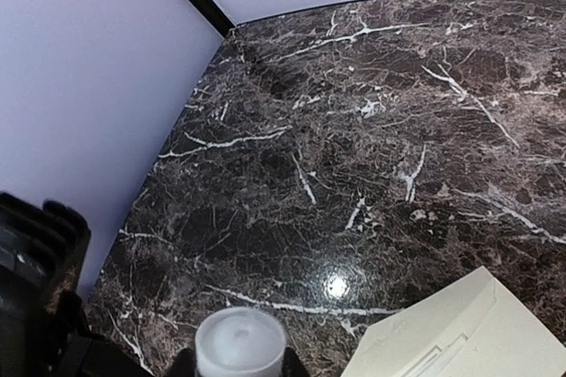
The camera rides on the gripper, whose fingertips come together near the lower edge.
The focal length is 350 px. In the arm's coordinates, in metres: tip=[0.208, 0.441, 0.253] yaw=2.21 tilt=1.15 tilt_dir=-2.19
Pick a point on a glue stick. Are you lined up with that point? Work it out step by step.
Glue stick: pixel (240, 342)
Spot straight below the gripper: (236, 362)
Gap right in the image ≈ 0.015 m
Gap up in the image ≈ 0.003 m
Image right, in the arm's axes = (cos(yaw), sin(yaw)) = (cos(2.21), sin(2.21)) = (-0.597, 0.803)
Image up, in the arm's axes = (-sin(yaw), cos(yaw)) = (-0.803, -0.597)
Move = gap right · image right + gap up · image up = 0.015 · (-0.597, 0.803) + 0.003 · (-0.803, -0.597) = (-0.011, 0.010) m
New position = tip + move = (0.208, 0.441) + (-0.011, 0.010) = (0.197, 0.451) m
Distance to move = √((-0.011)² + 0.010²) = 0.015 m
Lined up (within 0.02 m)? 0.015 < 0.02, so yes
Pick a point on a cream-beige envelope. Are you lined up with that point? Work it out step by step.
Cream-beige envelope: pixel (466, 358)
Spot straight below the gripper: (236, 362)
Gap right in the image ≈ 0.070 m
Gap up in the image ≈ -0.003 m
Image right, in the arm's axes = (cos(yaw), sin(yaw)) = (cos(2.21), sin(2.21)) = (-0.597, 0.803)
Image up, in the arm's axes = (-sin(yaw), cos(yaw)) = (-0.803, -0.597)
Move = gap right · image right + gap up · image up = 0.070 · (-0.597, 0.803) + (-0.003) · (-0.803, -0.597) = (-0.039, 0.058) m
New position = tip + move = (0.208, 0.441) + (-0.039, 0.058) = (0.169, 0.499) m
Distance to move = √((-0.039)² + 0.058²) = 0.070 m
Lined up (within 0.02 m)? 0.070 ≥ 0.02, so no
